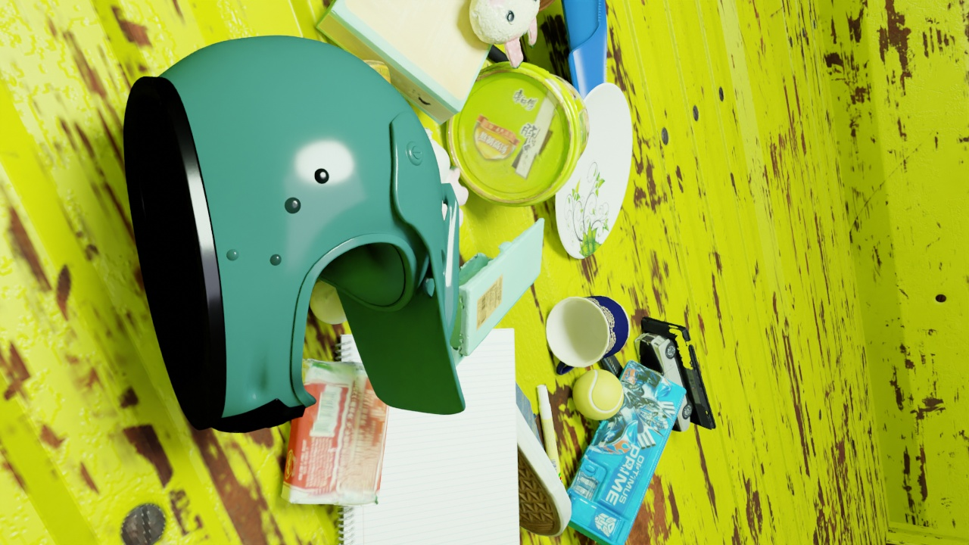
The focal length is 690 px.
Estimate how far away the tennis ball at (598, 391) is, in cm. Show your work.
Endpoints: (572, 395), (624, 395)
Actual size ≈ 6.7 cm
Size in the image = 624 - 572 = 52 px
Depth = focal length · actual size / size in the image = 690 · 6.7 / 52 = 88.9 cm
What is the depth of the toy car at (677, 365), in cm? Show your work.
Endpoints: (651, 317), (683, 431)
Actual size ≈ 18.2 cm
Size in the image = √((683 - 651)² + (431 - 317)²) = 118 px
Depth = focal length · actual size / size in the image = 690 · 18.2 / 118 = 106.4 cm
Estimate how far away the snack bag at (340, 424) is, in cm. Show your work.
Endpoints: (345, 362), (329, 505)
Actual size ≈ 11.7 cm
Size in the image = √((345 - 329)² + (505 - 362)²) = 144 px
Depth = focal length · actual size / size in the image = 690 · 11.7 / 144 = 56.1 cm
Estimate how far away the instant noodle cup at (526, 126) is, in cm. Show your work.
Endpoints: (521, 63), (520, 206)
Actual size ≈ 15.1 cm
Size in the image = √((521 - 520)² + (206 - 63)²) = 143 px
Depth = focal length · actual size / size in the image = 690 · 15.1 / 143 = 72.9 cm
